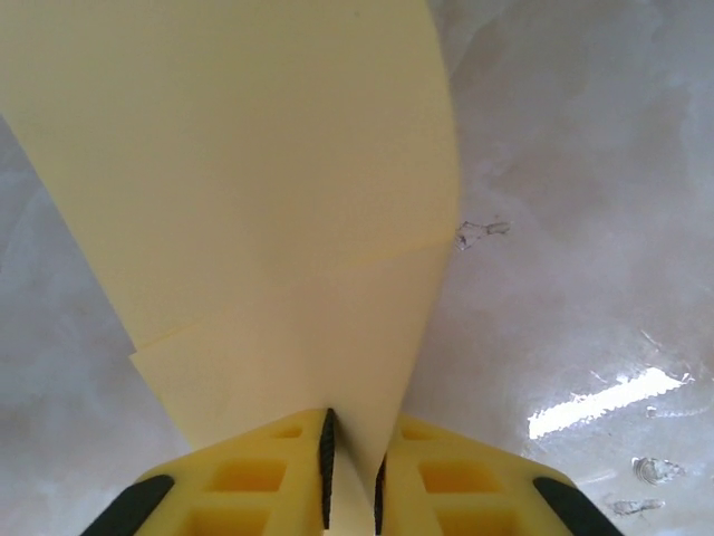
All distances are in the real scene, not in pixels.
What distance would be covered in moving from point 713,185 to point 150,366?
148 mm

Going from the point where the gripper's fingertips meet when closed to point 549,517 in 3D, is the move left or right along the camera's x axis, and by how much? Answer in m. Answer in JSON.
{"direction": "right", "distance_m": 0.024}

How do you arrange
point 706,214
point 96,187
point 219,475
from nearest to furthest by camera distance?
point 219,475 → point 706,214 → point 96,187

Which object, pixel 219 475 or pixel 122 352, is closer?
pixel 219 475

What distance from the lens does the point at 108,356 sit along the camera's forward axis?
0.126 meters

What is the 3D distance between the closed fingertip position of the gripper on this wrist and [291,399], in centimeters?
2.8

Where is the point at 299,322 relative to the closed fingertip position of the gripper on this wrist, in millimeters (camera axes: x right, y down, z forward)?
(-14, -21, 20)

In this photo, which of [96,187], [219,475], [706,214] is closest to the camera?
[219,475]

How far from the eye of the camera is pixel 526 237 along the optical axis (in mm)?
104

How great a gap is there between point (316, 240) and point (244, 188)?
0.91 inches

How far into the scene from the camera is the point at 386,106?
4.14 inches

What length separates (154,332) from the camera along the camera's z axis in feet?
0.401

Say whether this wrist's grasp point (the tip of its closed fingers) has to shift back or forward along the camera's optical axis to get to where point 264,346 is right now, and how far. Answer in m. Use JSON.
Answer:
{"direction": "forward", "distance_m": 0.022}

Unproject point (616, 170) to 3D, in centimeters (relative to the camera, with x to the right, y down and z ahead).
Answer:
(6.1, -2.3, 10.0)

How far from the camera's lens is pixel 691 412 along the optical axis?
10.1 cm

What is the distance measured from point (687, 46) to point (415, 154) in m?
0.063

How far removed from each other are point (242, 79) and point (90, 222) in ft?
0.193

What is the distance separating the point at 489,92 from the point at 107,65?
100mm

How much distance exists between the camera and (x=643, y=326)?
0.101m

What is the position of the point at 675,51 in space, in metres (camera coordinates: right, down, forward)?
(0.072, -0.049, 0.096)

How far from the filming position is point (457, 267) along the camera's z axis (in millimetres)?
108

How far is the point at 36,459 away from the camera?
13.4 cm

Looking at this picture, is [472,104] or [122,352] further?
[122,352]

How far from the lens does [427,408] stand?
11.2 cm

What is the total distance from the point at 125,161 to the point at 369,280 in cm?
7.4

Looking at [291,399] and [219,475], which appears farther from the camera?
[291,399]

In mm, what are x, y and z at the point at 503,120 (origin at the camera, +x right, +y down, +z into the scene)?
(36, -36, 103)
